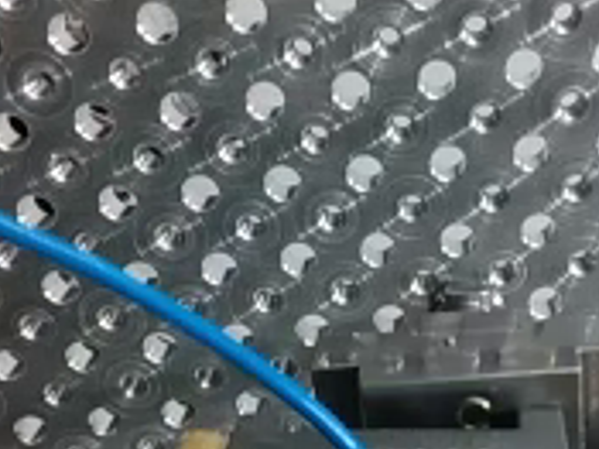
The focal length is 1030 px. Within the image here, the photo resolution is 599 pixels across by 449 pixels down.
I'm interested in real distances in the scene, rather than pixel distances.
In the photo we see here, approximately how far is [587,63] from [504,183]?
3.6cm

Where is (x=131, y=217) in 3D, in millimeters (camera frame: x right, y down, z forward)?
(-43, -1, 274)

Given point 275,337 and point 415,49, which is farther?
point 275,337

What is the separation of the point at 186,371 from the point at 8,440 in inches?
2.22

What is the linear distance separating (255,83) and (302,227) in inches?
1.51

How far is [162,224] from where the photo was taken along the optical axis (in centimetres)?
27.4

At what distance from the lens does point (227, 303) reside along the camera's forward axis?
281mm

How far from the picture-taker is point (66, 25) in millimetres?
257

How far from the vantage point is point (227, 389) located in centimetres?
29.1

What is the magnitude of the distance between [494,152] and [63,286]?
0.119 metres

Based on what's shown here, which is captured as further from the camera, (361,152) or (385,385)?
(361,152)

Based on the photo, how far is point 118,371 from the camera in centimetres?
29.2

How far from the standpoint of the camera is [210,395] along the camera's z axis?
29.3cm

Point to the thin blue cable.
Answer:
[56, 245]

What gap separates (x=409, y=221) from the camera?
26.6 centimetres

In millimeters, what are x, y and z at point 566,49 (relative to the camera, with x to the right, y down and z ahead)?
(64, -42, 246)

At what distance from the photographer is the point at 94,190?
0.895 feet

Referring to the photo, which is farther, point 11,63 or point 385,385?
point 11,63
